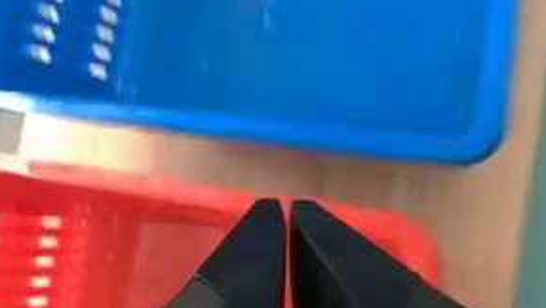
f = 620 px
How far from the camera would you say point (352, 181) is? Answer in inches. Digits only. 8.2
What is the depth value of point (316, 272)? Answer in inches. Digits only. 3.3
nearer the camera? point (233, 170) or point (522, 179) point (522, 179)
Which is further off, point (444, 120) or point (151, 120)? point (444, 120)
